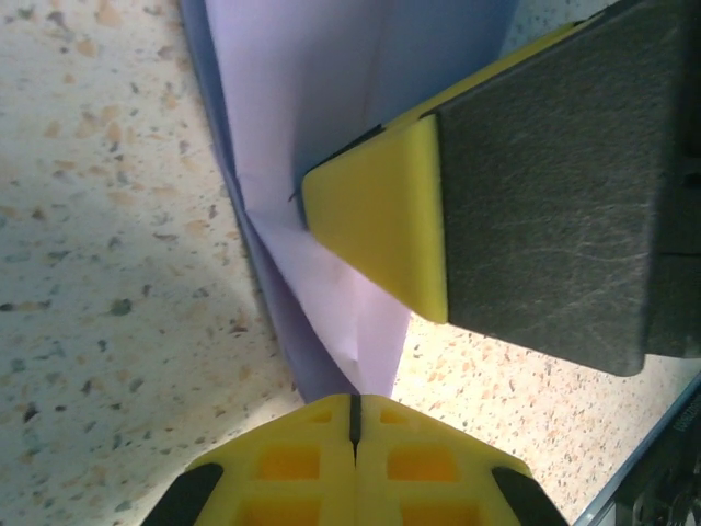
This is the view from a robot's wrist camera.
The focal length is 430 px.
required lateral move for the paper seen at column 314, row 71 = left
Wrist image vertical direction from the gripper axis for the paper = up
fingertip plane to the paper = 3.8 cm
